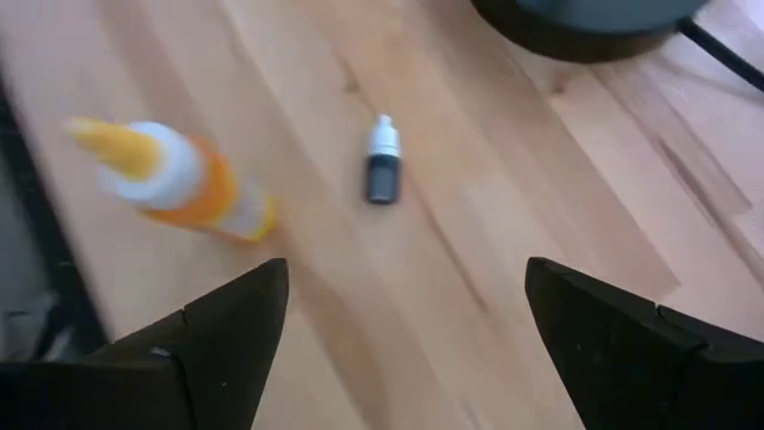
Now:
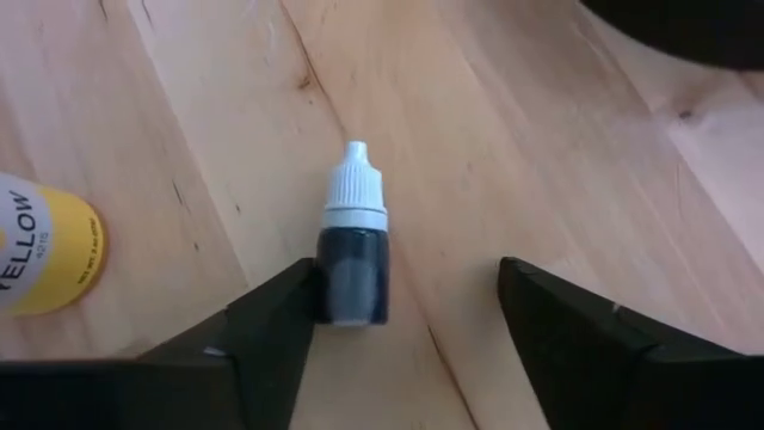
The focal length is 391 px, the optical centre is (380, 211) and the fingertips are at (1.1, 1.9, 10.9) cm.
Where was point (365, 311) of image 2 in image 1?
[387, 193]
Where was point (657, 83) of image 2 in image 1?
[540, 74]
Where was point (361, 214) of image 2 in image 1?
[386, 149]
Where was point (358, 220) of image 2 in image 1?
[385, 151]
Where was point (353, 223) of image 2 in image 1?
[382, 153]
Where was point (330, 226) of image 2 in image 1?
[369, 154]
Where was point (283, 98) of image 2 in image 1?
[340, 98]
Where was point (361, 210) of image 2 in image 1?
[386, 147]
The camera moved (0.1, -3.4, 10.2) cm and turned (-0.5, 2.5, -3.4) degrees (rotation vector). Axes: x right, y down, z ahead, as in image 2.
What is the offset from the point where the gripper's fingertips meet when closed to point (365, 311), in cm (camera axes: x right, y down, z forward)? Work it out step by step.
Match in image 1: (387, 193)
Lens distortion: small
Without the rotation = (387, 193) rotated by (0.5, -2.5, 3.4) degrees = (371, 190)
Disparity in y = 190 − 311 = -121 px
Pixels from centre = 190 − 211 = -21 px
Depth = (focal length × move down − pixels from centre × move ahead) ÷ disparity = (391 × (-3.4) − (-21) × 10.2) ÷ (-121) = (-1329.4 − (-214.2)) ÷ (-121) = -1115.2 ÷ (-121) = 9.2 cm
Right of the camera = (x − centre x) × depth ÷ focal length = (365 − 380) × 9.2 ÷ 391 = -0.4 cm
Down from the camera = (y − centre y) × depth ÷ focal length = (311 − 211) × 9.2 ÷ 391 = 2.4 cm
From the fingertips = (right, down, depth) − fingertips = (-0.4, 2.4, 9.2) − (1.1, 1.9, 10.9) = (-1.5, 0.5, -1.7) cm
Between the fingers? yes
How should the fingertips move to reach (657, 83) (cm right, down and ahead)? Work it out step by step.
Match in image 1: (540, 74)
Lens distortion: small
Without the rotation = (540, 74) rotated by (0.5, -2.5, 3.4) degrees = (529, 82)
Disparity in x = 529 − 657 = -128 px
Pixels from centre = 529 − 380 = 149 px
Depth = (focal length × move right − pixels from centre × move ahead) ÷ disparity = (391 × 0.1 − 149 × 10.2) ÷ (-128) = (39.1 − 1519.8) ÷ (-128) = -1480.7 ÷ (-128) = 11.6 cm
Right of the camera ≈ 8.4 cm
Down from the camera ≈ -3.9 cm
From the fingertips = (right, down, depth) − fingertips = (8.4, -3.9, 11.6) − (1.1, 1.9, 10.9) = (7.3, -5.8, 0.7) cm
Between the fingers? no
